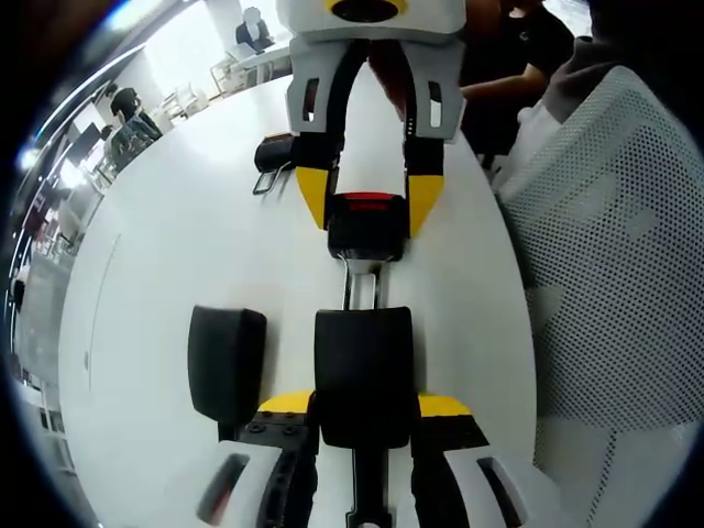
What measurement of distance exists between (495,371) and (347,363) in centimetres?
9.6

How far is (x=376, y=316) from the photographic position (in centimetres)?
11.2

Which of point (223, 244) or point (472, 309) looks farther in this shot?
point (223, 244)

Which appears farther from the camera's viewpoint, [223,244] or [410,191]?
[223,244]

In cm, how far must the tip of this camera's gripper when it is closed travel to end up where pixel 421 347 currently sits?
4.2

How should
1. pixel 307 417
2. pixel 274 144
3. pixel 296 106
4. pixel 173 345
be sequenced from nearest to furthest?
pixel 307 417, pixel 296 106, pixel 173 345, pixel 274 144

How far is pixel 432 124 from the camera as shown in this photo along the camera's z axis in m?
0.108

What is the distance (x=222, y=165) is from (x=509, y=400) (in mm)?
370

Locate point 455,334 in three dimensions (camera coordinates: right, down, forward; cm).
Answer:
(5.9, 3.5, 13.5)

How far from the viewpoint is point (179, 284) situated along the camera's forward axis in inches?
6.68

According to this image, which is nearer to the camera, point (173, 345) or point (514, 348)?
point (514, 348)

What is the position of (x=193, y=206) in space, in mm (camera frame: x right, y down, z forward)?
(-196, -85, 208)

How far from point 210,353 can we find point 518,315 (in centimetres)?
20.3

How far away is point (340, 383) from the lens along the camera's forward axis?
0.103 metres

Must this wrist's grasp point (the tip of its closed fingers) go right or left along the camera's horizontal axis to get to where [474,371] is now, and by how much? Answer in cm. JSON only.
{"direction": "right", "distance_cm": 6.6}

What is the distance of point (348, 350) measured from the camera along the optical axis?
0.352ft

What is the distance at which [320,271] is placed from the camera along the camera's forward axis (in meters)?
0.160

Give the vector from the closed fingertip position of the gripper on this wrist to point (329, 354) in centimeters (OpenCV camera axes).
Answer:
(-1.9, -2.2, -0.8)

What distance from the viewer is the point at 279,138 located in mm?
196

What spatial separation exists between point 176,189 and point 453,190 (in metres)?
0.345

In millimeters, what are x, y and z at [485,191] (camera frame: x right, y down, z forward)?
(109, -77, 175)

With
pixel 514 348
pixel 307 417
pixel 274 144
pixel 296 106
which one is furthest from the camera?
pixel 274 144

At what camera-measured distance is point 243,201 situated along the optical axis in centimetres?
19.6

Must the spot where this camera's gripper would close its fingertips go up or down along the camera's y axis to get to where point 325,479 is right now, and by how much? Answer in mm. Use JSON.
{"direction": "down", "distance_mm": 68}

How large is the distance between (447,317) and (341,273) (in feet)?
0.248

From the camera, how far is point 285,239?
17.3 cm

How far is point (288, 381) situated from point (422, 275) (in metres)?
0.112
